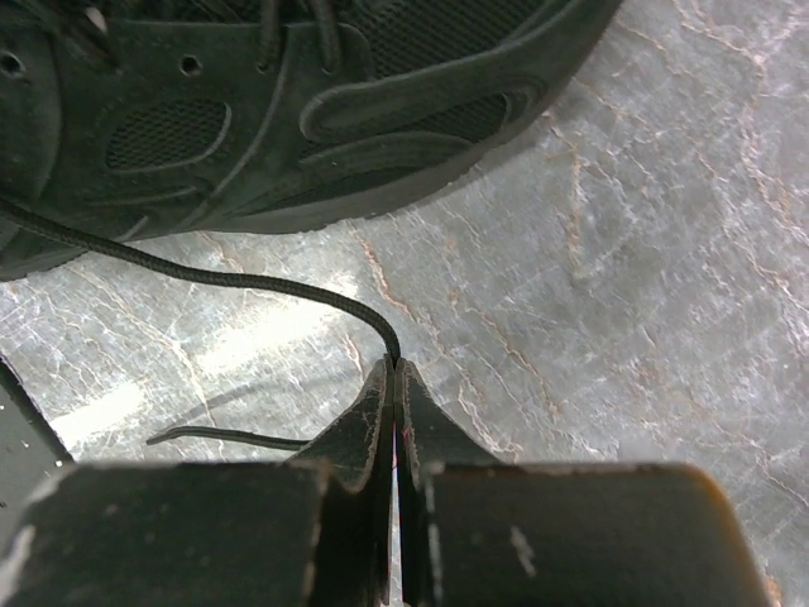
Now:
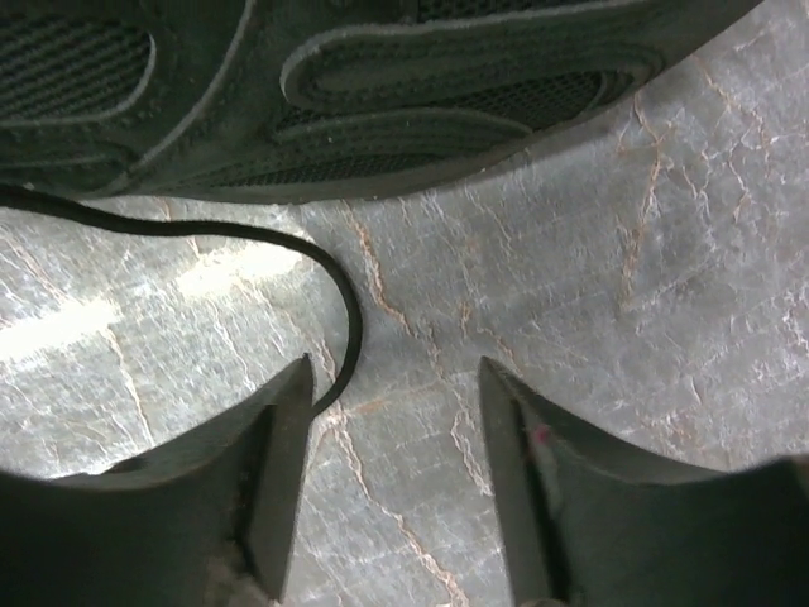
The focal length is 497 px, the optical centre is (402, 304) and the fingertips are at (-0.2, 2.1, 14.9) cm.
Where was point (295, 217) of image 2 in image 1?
[315, 240]
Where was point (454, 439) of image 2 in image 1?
[462, 405]
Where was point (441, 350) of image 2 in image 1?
[440, 330]
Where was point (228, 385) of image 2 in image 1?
[276, 382]
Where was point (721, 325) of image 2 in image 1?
[655, 280]
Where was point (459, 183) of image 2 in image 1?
[432, 198]
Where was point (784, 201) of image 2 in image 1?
[678, 177]
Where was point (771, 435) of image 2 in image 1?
[720, 367]
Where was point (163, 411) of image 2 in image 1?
[227, 412]
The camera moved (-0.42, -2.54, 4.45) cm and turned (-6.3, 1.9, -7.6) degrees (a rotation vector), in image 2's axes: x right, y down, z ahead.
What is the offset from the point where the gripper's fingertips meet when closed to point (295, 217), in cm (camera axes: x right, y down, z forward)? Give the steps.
Same point in image 1: (315, 240)
Lens distortion: small
Without the rotation = (315, 240) rotated by (6.3, -1.9, 7.6) degrees = (309, 171)
Parallax in y = 171 - 217 = -46 px
Pixels from centre = 171 - 304 = -133 px
Depth = (focal length * move down - pixels from centre * move ahead) / parallax = (497 * (-2.54) - (-133) * 4.45) / (-46) = (-1262.38 - (-591.85)) / (-46) = -670.53 / (-46) = 14.6 cm
Right of the camera = (x - centre x) * depth / focal length = (295 - 402) * 14.6 / 497 = -3.1 cm
Down from the camera = (y - centre y) * depth / focal length = (217 - 304) * 14.6 / 497 = -2.6 cm
Offset = (right, down, depth) - fingertips = (-3.1, -2.6, 14.6) - (-0.2, 2.1, 14.9) = (-2.9, -4.7, -0.3) cm
If I closed now, would that point be between the fingertips? no
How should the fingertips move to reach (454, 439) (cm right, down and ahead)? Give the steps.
Same point in image 1: (462, 405)
Lens distortion: small
Without the rotation = (462, 405) rotated by (6.3, -1.9, 7.6) degrees = (434, 355)
Parallax in y = 355 - 439 = -84 px
Pixels from centre = 355 - 304 = 51 px
Depth = (focal length * move down - pixels from centre * move ahead) / parallax = (497 * (-2.54) - 51 * 4.45) / (-84) = (-1262.38 - 226.95) / (-84) = -1489.33 / (-84) = 17.7 cm
Right of the camera = (x - centre x) * depth / focal length = (454 - 402) * 17.7 / 497 = 1.9 cm
Down from the camera = (y - centre y) * depth / focal length = (439 - 304) * 17.7 / 497 = 4.8 cm
Offset = (right, down, depth) - fingertips = (1.9, 4.8, 17.7) - (-0.2, 2.1, 14.9) = (2.1, 2.7, 2.8) cm
If I closed now, would that point be between the fingertips? no
